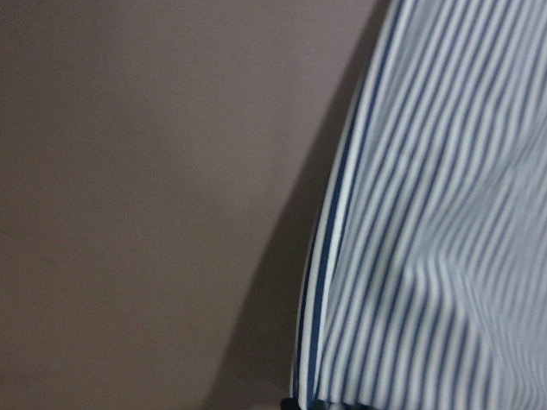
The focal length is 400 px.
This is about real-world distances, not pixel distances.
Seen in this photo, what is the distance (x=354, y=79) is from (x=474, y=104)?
0.179 ft

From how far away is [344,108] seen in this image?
0.557 ft

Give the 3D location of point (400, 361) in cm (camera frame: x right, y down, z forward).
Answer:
(5.3, 6.5, 16.6)

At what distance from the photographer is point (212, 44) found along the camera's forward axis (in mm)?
158

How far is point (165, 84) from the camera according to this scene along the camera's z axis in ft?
0.509

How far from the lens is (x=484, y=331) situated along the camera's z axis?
174 millimetres

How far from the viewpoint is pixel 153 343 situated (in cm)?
15.9

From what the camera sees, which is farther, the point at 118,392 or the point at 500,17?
the point at 500,17

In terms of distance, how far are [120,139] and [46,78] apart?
0.033 m

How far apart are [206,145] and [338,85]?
0.060m

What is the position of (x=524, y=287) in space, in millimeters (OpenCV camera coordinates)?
(118, 39, 187)

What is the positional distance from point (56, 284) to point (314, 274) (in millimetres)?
98

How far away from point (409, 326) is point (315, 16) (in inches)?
5.30

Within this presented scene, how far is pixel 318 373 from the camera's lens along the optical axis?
15.6 cm

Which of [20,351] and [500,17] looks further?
[500,17]

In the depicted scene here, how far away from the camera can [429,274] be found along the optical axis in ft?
0.561

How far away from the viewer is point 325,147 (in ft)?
0.553

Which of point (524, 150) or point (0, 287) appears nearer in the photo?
point (0, 287)

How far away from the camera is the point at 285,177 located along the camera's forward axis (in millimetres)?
165

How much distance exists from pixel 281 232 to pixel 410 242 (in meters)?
0.055

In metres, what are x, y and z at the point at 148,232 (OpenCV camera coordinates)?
(-0.049, 0.011, 0.157)
